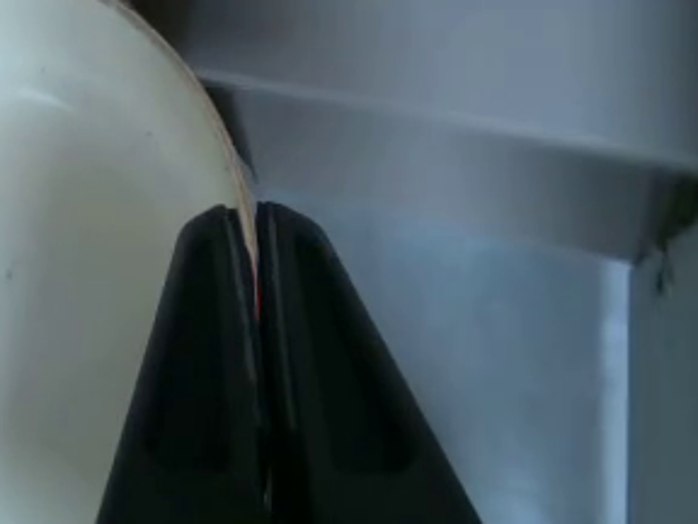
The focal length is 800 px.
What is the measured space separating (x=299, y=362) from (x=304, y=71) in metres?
0.478

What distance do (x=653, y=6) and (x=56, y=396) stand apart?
1.613 ft

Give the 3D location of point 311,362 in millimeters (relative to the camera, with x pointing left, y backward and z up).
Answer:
(5, -95, -12)

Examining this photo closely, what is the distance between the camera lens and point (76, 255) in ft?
0.490

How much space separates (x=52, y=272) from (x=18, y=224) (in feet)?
0.042

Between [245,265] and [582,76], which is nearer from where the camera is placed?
[245,265]

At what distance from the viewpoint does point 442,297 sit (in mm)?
928

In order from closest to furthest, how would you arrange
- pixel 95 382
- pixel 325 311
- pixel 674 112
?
pixel 325 311 → pixel 95 382 → pixel 674 112

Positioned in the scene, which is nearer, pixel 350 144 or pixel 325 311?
pixel 325 311

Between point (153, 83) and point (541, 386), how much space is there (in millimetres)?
809

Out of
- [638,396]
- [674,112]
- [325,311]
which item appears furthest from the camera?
[638,396]

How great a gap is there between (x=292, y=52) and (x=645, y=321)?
379mm

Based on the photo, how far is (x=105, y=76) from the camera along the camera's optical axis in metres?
0.146

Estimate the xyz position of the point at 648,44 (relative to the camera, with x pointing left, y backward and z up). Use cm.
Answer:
(-17.9, -52.9, 13.4)

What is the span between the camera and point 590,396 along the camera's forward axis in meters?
0.891

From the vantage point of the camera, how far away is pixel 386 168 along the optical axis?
32.18 inches

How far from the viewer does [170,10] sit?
57.1cm

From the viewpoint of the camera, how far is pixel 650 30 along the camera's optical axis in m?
0.531

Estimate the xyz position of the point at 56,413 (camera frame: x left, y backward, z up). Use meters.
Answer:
(0.056, -0.146, -0.029)

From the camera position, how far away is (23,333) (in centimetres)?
14.9

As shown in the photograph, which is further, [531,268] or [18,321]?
[531,268]

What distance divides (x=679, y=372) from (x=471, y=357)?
329 millimetres

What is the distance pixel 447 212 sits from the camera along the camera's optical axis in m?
0.810
